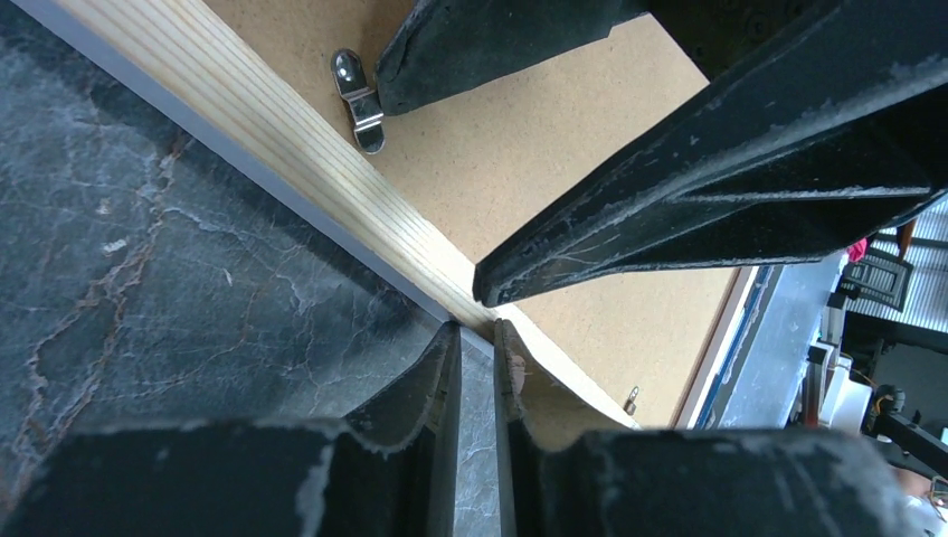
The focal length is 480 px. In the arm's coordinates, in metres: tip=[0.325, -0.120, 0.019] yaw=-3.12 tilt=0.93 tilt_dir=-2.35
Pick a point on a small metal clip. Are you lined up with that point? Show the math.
Small metal clip: pixel (360, 95)
Where the gripper would land, going straight down: (445, 318)
Offset right in the picture ~ -0.034 m
Offset up in the picture ~ 0.067 m
Picture right, in the arm's axes = (cos(yaw), sin(yaw)) = (cos(-3.12), sin(-3.12)) = (-1.000, -0.022)
Picture up, in the arm's axes = (-sin(yaw), cos(yaw)) = (0.022, -1.000)
Move = offset right * picture right + offset up * picture up = -0.034 * (-1.000, -0.022) + 0.067 * (0.022, -1.000) = (0.035, -0.066) m
Target = tip + move = (0.325, -0.120) + (0.035, -0.066) = (0.360, -0.186) m
Distance to move = sqrt(0.035**2 + (-0.066)**2) = 0.075 m
Lined up (within 0.02 m)? 0.075 >= 0.02, so no
